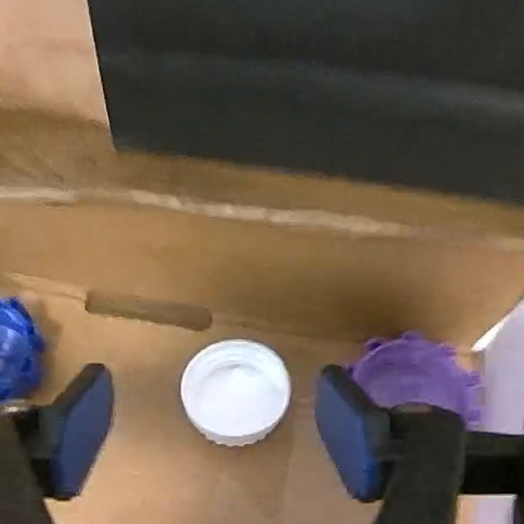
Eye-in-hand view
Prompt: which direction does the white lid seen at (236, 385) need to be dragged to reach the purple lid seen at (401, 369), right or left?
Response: right

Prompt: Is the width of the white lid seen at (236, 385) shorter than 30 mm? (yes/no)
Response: no

